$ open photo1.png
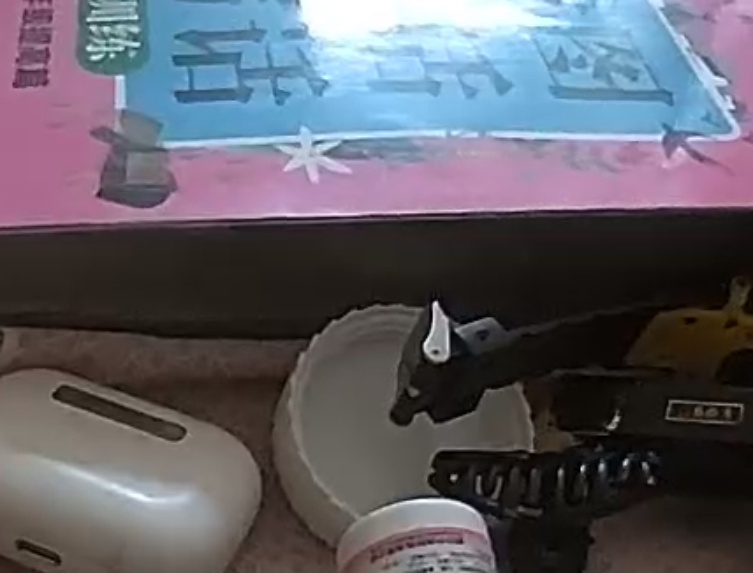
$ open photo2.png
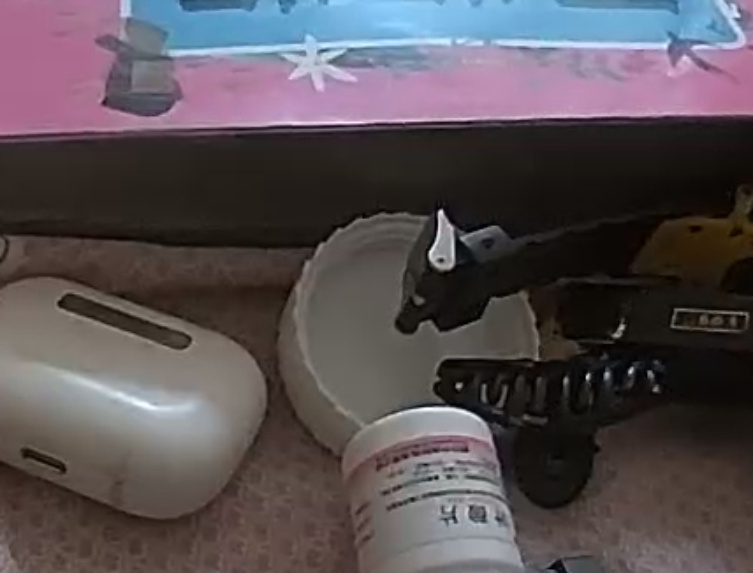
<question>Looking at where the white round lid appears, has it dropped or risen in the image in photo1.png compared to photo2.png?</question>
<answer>Dropped.</answer>
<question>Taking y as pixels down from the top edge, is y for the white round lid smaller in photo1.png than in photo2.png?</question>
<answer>No.</answer>
